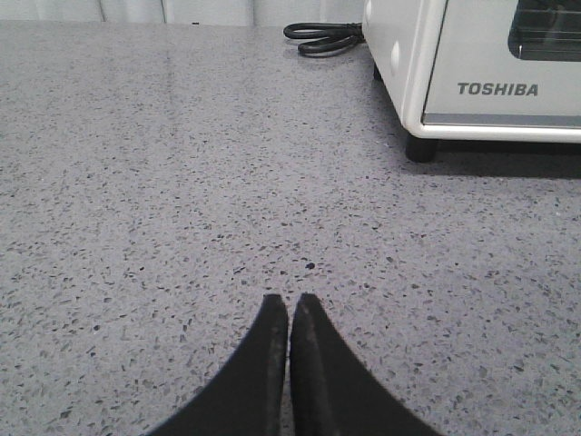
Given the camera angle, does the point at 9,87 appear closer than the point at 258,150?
No

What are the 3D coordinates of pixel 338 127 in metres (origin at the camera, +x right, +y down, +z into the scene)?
(0.034, -0.051, 0.318)

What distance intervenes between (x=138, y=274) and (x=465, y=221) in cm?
15.9

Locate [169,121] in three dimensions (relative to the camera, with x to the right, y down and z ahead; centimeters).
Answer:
(-8.8, -5.7, 32.4)

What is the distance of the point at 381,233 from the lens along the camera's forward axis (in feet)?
0.72

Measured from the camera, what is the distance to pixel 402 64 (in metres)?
0.25

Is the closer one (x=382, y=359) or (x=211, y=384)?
(x=211, y=384)

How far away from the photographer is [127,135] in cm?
30.4

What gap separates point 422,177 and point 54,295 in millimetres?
197

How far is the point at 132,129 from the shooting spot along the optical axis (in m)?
0.31

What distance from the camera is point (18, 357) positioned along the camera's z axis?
160mm

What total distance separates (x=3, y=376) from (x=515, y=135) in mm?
251

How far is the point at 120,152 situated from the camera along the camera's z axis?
285 mm

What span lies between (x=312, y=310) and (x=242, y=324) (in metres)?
0.08

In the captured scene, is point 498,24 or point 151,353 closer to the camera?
point 151,353

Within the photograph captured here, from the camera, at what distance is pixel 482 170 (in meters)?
0.27

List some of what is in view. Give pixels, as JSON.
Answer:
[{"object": "black power cord", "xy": [322, 38]}]

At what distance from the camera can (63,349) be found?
163 mm
